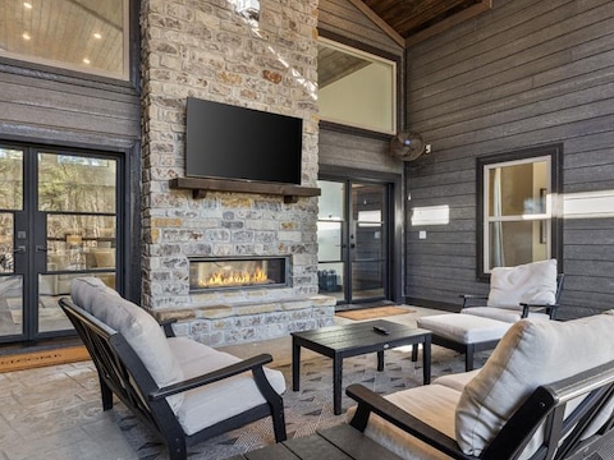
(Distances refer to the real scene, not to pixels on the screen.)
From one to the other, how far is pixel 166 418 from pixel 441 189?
18.8ft

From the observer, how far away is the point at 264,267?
5.42m

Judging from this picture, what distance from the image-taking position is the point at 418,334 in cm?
326

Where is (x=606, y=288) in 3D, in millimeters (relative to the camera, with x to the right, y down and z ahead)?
(3334, 649, 4834)

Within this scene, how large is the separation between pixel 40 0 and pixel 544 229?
619cm

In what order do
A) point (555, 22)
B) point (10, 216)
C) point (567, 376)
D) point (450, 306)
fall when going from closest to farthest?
point (567, 376) → point (10, 216) → point (555, 22) → point (450, 306)

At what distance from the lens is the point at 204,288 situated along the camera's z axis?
4.91 metres

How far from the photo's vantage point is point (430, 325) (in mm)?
3688

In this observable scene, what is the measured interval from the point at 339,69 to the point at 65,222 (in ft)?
14.4

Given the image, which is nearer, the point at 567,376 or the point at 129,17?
the point at 567,376

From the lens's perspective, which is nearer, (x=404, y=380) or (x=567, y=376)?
(x=567, y=376)

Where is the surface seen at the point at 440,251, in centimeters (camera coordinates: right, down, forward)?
(205, 33, 671)

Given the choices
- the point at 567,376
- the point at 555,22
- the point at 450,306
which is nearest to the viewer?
the point at 567,376

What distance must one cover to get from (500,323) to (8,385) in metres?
3.91

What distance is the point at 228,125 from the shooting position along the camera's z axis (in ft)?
16.1

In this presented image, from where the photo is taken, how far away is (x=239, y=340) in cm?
473

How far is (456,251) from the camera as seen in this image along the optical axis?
21.3 feet

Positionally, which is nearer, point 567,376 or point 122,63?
point 567,376

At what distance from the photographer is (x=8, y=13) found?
4.28m

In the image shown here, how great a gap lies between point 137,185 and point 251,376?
323 cm

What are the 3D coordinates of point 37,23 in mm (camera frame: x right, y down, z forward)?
(-2640, -2024, 4385)

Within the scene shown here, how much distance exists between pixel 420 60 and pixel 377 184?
6.82 ft

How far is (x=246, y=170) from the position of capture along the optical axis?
498cm
